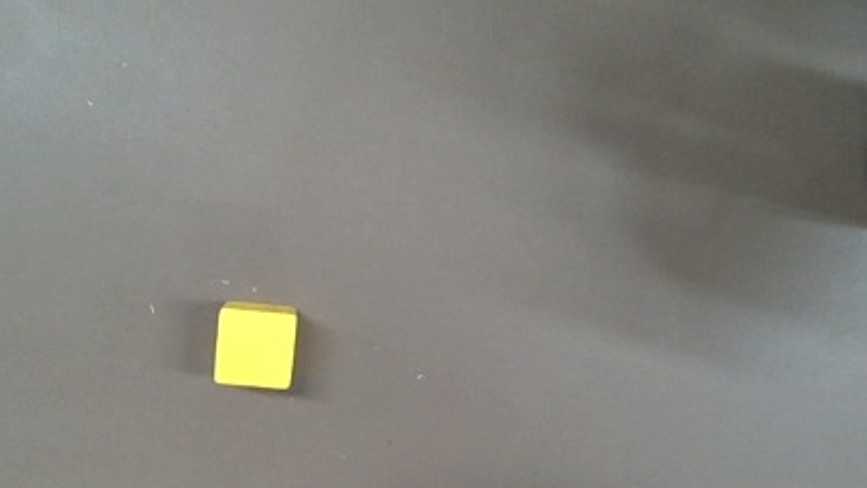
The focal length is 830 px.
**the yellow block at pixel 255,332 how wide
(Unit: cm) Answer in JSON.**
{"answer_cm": 5.1}

